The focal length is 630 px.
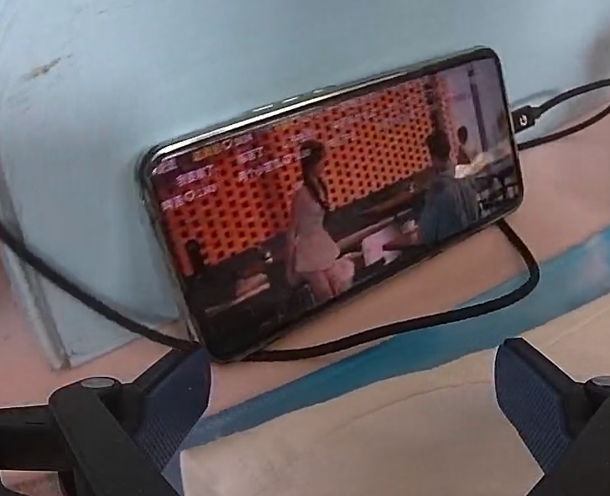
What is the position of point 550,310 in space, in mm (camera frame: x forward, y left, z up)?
(210, -87, -23)

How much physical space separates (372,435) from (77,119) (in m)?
0.117

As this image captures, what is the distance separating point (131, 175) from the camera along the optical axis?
0.184 meters

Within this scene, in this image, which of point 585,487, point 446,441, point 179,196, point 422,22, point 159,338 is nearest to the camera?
point 585,487

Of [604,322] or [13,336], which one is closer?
[604,322]

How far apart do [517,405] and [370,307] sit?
10.7 centimetres

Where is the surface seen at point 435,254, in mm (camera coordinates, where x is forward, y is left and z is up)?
(243, -51, -3)

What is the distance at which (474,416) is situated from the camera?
160 mm

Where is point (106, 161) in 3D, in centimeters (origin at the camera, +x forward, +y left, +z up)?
(17.7, 5.9, 2.5)

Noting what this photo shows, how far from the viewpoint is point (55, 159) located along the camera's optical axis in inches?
6.59

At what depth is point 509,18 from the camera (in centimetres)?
26.0

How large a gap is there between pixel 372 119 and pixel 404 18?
0.140ft

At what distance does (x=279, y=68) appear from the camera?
0.199 m

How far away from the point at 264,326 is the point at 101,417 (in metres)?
0.116

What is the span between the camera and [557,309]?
8.30 inches

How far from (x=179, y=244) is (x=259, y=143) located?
1.61 inches

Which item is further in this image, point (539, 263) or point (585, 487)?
point (539, 263)

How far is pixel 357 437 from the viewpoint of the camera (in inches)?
6.15

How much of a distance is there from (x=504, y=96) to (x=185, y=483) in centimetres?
19.7

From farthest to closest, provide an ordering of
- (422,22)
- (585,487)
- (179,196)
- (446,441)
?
(422,22) > (179,196) > (446,441) > (585,487)

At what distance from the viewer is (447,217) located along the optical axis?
0.795 feet

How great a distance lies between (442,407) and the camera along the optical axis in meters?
0.162

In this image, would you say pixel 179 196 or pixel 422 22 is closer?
pixel 179 196
